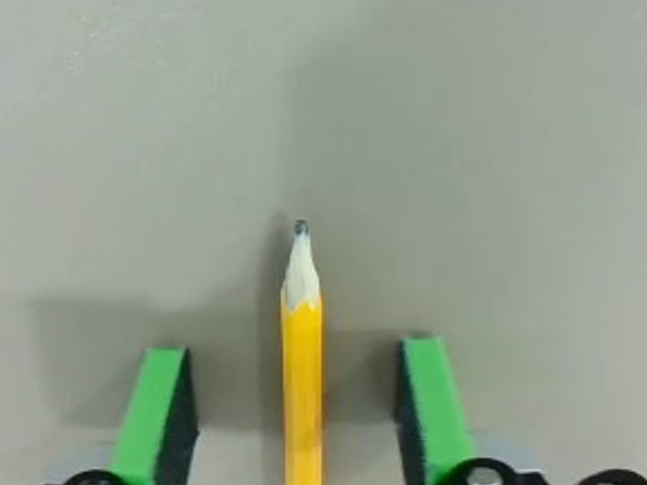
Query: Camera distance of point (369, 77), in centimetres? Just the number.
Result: 13.6
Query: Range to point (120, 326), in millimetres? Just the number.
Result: 154
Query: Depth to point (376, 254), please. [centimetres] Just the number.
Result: 15.0
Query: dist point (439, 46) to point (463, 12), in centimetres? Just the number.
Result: 0.7
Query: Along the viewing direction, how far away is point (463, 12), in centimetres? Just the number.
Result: 13.2
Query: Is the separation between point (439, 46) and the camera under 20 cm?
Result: Yes.
